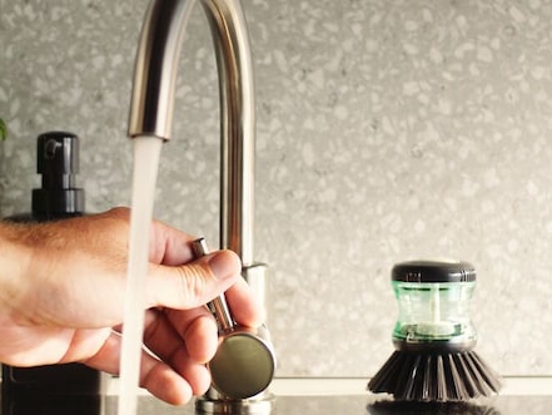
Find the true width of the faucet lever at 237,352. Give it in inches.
1.6 inches

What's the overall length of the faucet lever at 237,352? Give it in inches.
4.4 inches

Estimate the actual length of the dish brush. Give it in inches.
3.8 inches

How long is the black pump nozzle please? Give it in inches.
2.4 inches

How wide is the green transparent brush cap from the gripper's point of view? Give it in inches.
2.2 inches

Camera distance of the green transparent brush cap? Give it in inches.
45.6 inches

